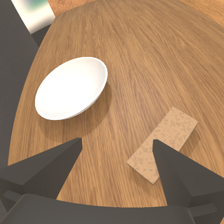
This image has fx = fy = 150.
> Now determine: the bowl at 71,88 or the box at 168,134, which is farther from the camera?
The bowl is further.
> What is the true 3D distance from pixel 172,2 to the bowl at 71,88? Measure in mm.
approx 543 mm
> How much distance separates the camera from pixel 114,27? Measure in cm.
It's 39.9 cm away.
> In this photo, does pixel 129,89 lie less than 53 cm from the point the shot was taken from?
Yes.
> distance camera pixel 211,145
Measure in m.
It's about 0.160 m away.
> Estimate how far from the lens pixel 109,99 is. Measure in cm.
24.7 cm, roughly.
